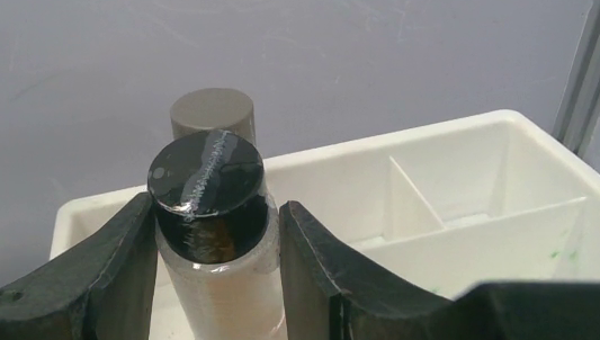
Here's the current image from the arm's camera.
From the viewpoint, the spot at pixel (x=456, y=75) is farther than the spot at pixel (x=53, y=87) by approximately 14.3 centimetres.
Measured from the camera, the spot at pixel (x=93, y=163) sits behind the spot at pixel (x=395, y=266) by 26.3 centimetres.
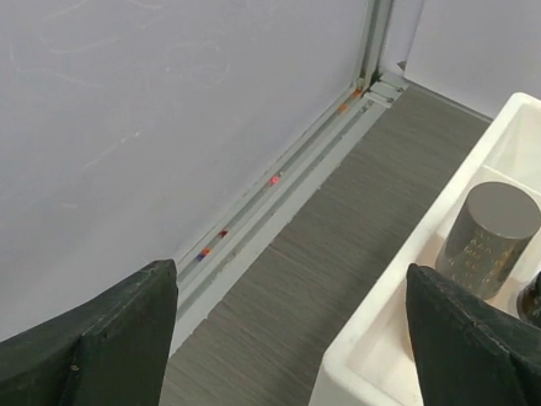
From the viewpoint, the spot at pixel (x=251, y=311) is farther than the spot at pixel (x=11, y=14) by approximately 22.2 centimetres.
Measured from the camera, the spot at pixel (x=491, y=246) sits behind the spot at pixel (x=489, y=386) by 11.7 centimetres.
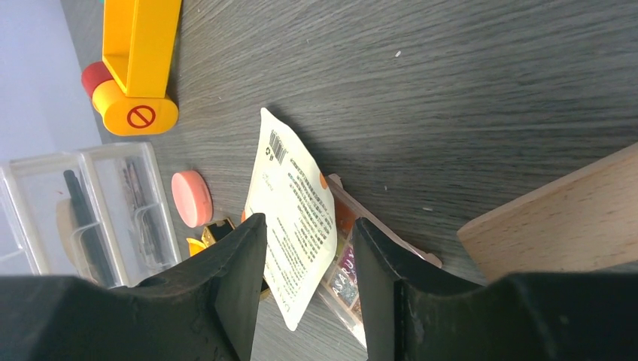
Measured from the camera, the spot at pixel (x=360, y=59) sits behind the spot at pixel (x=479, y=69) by 3.4 centimetres.
